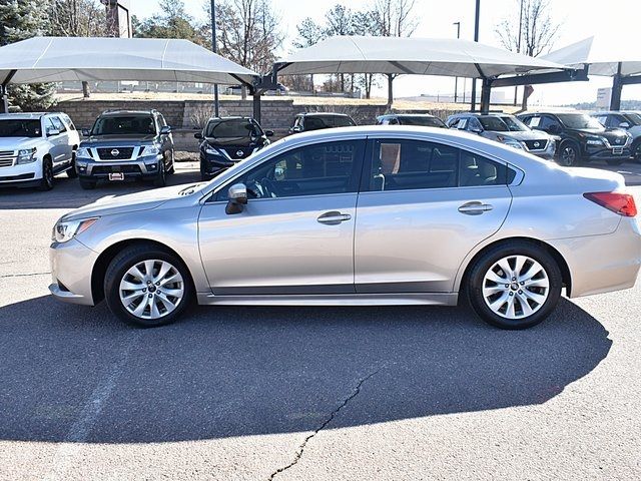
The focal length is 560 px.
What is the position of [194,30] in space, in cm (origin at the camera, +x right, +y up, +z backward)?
(-1069, 1784, -4725)

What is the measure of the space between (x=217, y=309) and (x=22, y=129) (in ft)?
34.3

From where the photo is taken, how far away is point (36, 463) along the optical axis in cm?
290

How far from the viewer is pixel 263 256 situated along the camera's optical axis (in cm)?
448

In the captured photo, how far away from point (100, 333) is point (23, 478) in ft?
6.25

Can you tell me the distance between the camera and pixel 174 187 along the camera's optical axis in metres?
5.42

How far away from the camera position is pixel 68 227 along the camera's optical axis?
185 inches

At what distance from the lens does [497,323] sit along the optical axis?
4.55 metres

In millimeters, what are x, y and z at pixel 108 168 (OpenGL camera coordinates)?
(-4652, 1573, -12203)

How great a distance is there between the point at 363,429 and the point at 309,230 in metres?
1.72

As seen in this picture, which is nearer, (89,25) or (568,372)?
(568,372)

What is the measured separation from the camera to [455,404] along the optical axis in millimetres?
3461

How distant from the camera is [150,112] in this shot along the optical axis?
13852 millimetres

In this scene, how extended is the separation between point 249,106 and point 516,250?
2520cm

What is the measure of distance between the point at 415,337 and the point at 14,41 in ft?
70.7

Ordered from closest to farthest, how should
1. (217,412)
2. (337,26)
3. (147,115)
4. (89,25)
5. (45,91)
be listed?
(217,412) < (147,115) < (45,91) < (89,25) < (337,26)

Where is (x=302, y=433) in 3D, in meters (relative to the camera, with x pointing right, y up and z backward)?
(-0.10, -1.10, -3.17)

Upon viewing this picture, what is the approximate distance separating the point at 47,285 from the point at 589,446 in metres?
5.25

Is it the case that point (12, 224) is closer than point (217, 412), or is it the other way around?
point (217, 412)

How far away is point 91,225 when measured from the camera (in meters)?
4.62

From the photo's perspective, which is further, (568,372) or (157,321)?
(157,321)

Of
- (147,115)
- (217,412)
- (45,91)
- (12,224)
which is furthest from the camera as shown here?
(45,91)

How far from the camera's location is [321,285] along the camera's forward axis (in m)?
4.55
